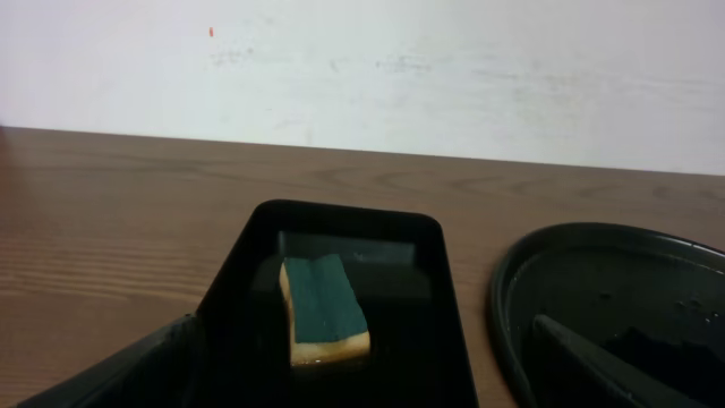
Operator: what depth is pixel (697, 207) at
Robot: The camera is 54.7 centimeters from pixel (697, 207).
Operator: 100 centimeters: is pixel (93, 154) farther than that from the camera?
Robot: No.
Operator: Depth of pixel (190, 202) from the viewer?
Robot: Roughly 44.2 centimeters.
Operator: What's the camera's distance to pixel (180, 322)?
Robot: 8.5 centimeters, roughly.
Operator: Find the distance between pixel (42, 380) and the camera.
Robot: I'd say 24.3 centimeters.
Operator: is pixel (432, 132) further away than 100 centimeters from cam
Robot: No.
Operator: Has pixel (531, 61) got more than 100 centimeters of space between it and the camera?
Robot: No.
